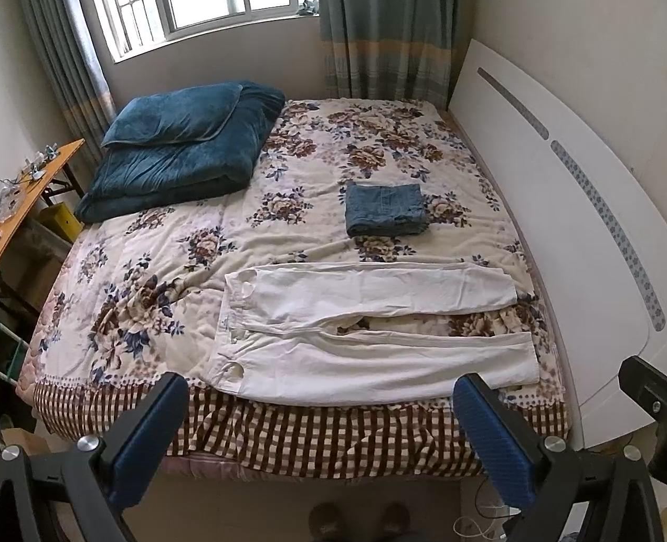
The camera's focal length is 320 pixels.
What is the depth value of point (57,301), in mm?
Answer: 933
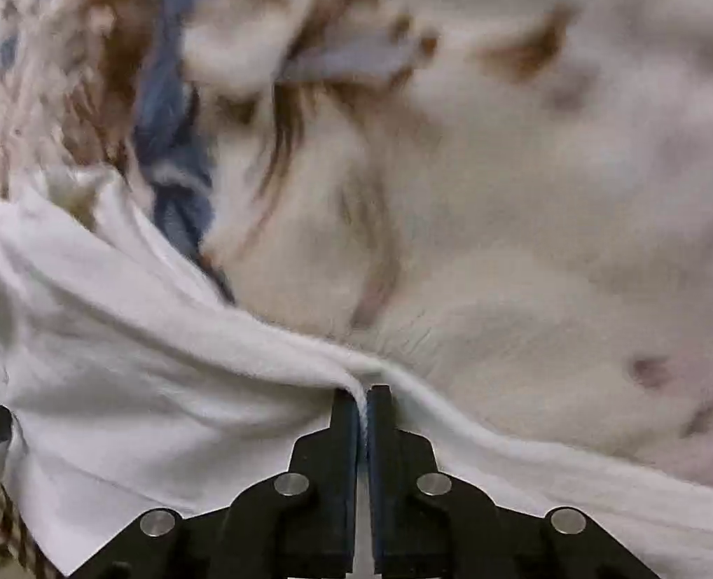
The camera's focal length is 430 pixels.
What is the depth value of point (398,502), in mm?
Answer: 75
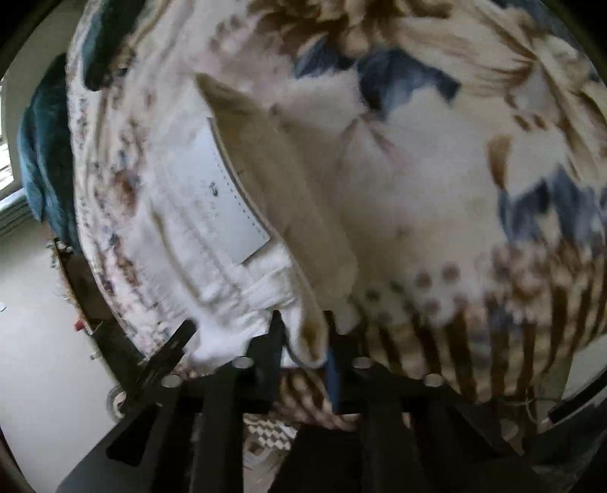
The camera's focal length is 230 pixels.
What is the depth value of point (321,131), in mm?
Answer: 152
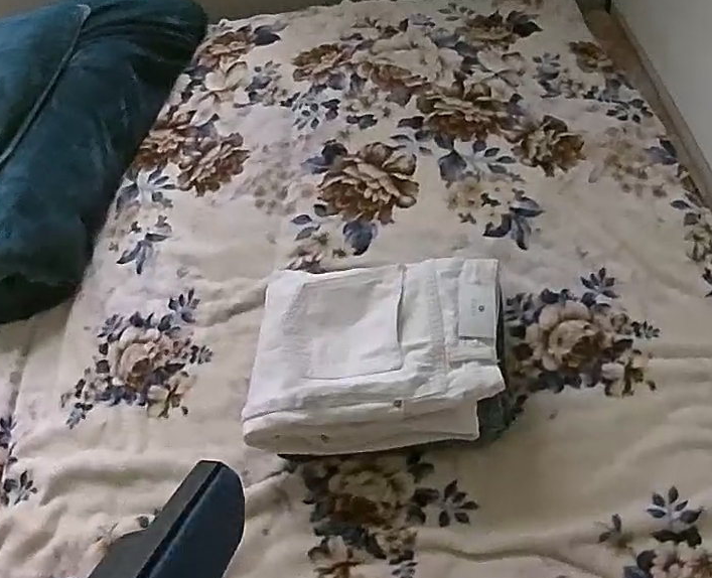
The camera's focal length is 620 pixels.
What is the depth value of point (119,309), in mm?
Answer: 881
